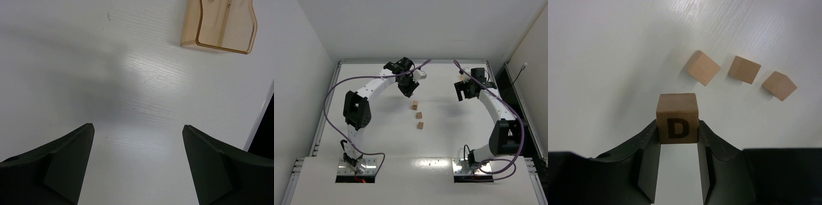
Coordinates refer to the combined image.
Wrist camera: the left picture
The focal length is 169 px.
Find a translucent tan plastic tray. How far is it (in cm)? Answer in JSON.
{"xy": [220, 25], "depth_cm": 26.8}
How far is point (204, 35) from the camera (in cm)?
26.9
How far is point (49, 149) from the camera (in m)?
0.087
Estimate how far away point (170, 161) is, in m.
0.319
